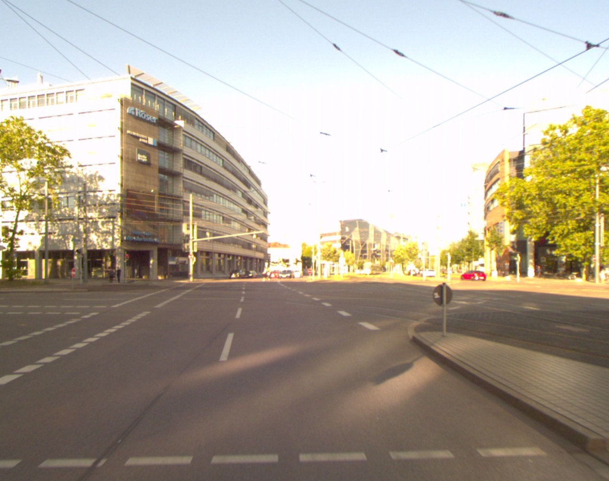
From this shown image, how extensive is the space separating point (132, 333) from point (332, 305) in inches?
353

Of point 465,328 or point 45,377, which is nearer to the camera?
point 45,377

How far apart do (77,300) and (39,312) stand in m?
4.77

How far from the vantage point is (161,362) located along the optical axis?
7280 millimetres

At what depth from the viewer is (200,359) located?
24.7 ft

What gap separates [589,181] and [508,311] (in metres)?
41.1

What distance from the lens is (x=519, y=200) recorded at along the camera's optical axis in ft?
193

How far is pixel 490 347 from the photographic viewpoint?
325 inches

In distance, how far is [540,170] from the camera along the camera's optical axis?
5322 cm

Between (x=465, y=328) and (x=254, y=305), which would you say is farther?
(x=254, y=305)

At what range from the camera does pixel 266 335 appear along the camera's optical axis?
10.1 meters

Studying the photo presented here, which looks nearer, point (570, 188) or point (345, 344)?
point (345, 344)

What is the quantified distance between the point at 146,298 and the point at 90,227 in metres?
34.4

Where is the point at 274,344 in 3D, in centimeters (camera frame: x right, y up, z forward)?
(-67, -223, 890)

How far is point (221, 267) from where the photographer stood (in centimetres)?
7363

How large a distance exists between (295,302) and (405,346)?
1029 cm

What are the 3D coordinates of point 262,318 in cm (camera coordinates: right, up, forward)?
(-142, -253, 1346)

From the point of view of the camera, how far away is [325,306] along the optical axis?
16813 mm

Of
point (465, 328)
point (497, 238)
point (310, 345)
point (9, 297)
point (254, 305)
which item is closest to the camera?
point (310, 345)

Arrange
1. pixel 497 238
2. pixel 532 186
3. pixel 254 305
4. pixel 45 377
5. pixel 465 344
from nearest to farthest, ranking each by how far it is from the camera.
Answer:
1. pixel 45 377
2. pixel 465 344
3. pixel 254 305
4. pixel 532 186
5. pixel 497 238

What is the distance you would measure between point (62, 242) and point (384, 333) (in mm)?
52201

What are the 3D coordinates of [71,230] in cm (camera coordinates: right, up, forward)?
(-2906, 112, 5112)

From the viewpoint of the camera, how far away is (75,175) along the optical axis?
2017 inches
